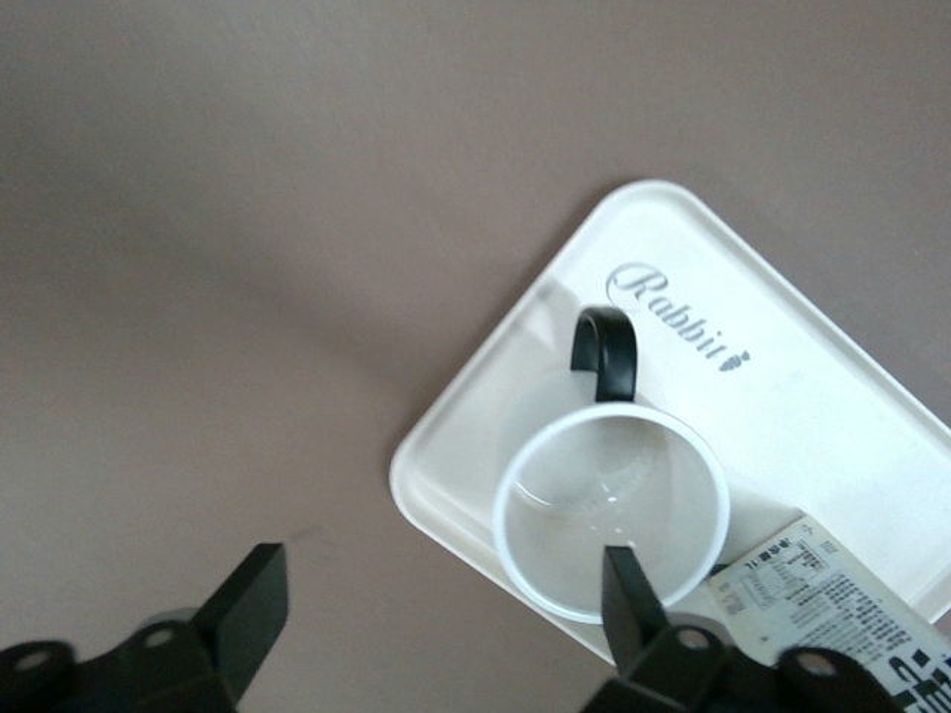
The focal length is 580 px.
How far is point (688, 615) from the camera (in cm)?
30.5
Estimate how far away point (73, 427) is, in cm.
30.5
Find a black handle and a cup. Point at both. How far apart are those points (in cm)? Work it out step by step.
Black handle: pixel (605, 340), depth ≈ 22.8 cm
Cup: pixel (612, 471), depth ≈ 30.9 cm
Gap across the image ≈ 7.1 cm
Depth gap = 30.9 − 22.8 = 8.1 cm
Straight-line distance = √(gap across the image² + depth gap²) = √(7.1² + 8.1²) = 10.8 cm
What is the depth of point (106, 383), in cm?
30.1
